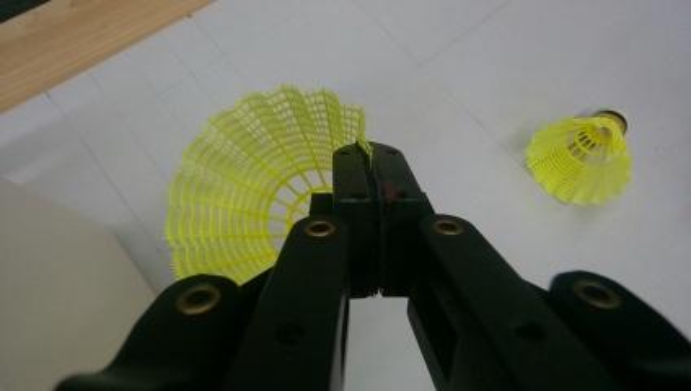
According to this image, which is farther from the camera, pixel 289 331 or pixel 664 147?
pixel 664 147

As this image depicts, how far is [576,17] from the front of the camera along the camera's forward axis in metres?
0.318

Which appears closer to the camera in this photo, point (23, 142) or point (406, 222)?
point (406, 222)

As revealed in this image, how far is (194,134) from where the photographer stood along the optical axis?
0.258m

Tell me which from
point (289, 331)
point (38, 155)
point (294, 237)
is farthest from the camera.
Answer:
point (38, 155)

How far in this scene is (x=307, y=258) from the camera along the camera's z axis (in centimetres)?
7.0

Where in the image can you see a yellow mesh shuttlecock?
(245, 202)

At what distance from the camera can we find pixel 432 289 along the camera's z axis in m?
0.074

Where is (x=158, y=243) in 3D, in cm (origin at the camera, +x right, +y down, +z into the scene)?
(-12.3, 3.1, 23.2)

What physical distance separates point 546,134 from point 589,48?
0.126m

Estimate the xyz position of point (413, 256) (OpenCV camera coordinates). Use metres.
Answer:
(0.016, 0.015, 0.086)

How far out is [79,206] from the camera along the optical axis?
23.6cm

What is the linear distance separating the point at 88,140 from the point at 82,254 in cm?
12.3

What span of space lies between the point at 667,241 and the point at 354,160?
277mm

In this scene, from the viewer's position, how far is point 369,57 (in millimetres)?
289

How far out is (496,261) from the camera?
0.223ft

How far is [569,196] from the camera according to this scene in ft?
0.844

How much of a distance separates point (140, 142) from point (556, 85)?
13.02 inches
